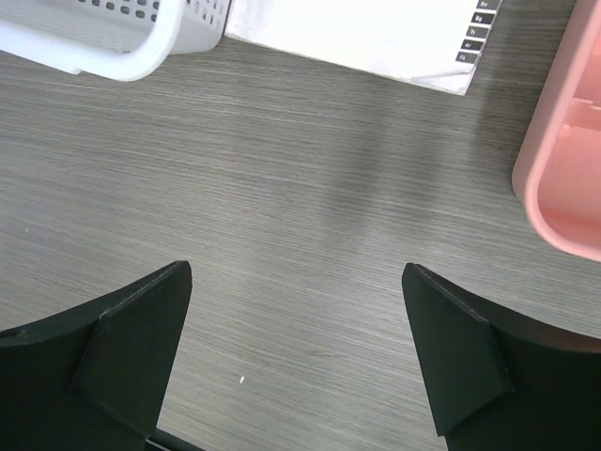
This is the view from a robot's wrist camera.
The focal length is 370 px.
Question: is the point at (496,322) closer than 13 cm to the camera
True or false?
Answer: true

Question: How far are the point at (327,436) and the point at (297,153) from each other?
Answer: 24.4 cm

Question: Judging from the image, how far is the point at (352,271) from the point at (354,267)?
Answer: 0.4 cm

Question: the depth at the point at (549,149)?
Answer: 15.7 cm

